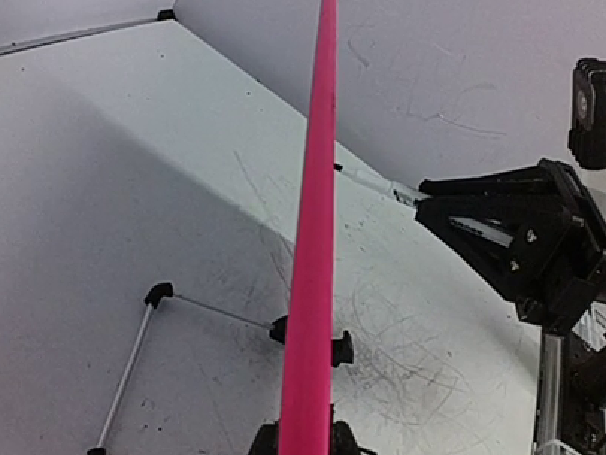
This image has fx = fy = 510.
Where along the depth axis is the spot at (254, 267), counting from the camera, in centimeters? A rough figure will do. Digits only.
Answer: 46
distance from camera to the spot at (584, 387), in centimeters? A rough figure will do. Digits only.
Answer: 53
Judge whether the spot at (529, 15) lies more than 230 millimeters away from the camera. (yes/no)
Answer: Yes
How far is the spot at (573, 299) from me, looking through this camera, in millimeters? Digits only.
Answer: 246
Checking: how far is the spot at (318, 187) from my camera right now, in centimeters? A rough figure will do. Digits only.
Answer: 10
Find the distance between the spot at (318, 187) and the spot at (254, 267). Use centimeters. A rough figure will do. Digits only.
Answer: 36
